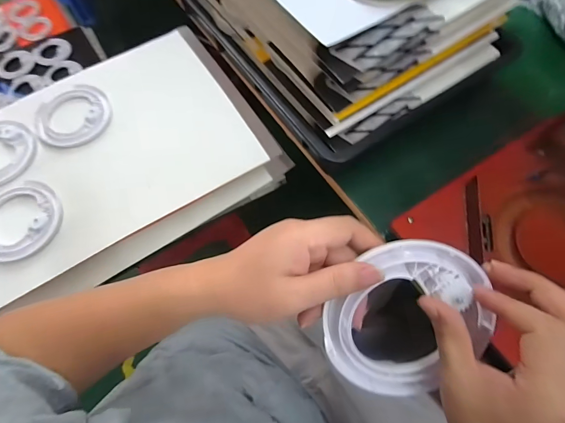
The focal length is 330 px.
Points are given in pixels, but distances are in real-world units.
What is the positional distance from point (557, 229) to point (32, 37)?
1.78 metres

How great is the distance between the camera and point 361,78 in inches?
15.01

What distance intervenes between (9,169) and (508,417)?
706 mm

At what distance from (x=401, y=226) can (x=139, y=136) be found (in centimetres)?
57.5

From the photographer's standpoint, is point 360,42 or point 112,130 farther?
point 112,130

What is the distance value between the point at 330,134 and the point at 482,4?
245 millimetres

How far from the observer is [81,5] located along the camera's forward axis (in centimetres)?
167.6

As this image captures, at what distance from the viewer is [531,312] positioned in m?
0.23

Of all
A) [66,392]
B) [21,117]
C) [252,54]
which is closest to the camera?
[66,392]

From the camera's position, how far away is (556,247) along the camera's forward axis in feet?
1.25

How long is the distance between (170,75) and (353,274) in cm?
66.0

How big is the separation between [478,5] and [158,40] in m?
0.58

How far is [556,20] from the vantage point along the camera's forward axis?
611 millimetres

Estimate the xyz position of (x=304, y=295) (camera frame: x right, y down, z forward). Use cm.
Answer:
(1.6, 6.0, 24.3)

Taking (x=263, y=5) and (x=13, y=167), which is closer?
(x=263, y=5)

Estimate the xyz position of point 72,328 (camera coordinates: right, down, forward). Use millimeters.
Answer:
(-172, 95, 266)

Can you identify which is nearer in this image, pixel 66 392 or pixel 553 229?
pixel 66 392

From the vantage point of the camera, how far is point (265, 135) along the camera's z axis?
59.5cm

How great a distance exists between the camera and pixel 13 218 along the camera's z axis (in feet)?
1.64

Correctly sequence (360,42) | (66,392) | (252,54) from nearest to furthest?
(66,392), (360,42), (252,54)

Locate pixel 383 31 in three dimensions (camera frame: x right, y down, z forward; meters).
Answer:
(0.117, -0.210, 0.388)

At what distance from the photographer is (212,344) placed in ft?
1.62

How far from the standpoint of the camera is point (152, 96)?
2.357 feet
